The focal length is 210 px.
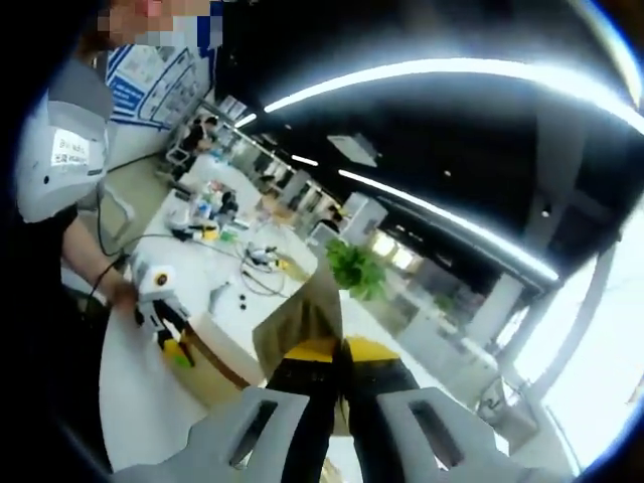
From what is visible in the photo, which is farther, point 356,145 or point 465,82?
point 356,145

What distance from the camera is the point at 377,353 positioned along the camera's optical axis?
9.6cm

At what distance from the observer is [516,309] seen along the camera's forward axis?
3978 mm

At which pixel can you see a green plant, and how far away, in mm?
(357, 267), 923 mm

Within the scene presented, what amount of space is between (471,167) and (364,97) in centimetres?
186.0

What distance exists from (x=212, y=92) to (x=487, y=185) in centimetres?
668.5

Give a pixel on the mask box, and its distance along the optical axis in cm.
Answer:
(216,357), 19.5 cm

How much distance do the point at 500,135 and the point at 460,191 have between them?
170.5 centimetres

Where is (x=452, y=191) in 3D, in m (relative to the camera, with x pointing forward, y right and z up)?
(3.430, 2.075, 0.916)

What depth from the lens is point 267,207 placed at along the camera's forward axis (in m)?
1.56

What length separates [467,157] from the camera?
2381 millimetres

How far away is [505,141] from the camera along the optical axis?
63.61 inches

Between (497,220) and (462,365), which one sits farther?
(497,220)

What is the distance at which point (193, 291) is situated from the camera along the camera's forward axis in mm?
453

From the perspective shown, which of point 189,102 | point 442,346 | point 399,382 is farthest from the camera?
point 189,102

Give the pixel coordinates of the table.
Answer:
(152, 403)

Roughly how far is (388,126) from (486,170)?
5.386 ft

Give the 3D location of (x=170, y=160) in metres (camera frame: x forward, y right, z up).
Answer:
(2.696, -2.973, 1.441)

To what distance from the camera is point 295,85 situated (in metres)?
3.06

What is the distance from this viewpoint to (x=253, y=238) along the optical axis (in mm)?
1125
